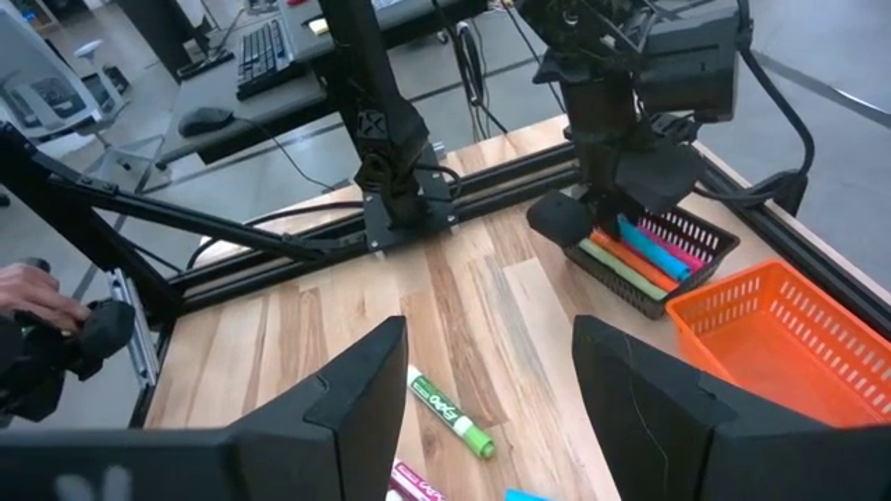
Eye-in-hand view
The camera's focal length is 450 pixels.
The distance separating the blue marker at (635,238) from the fingertips is 17.0 in.
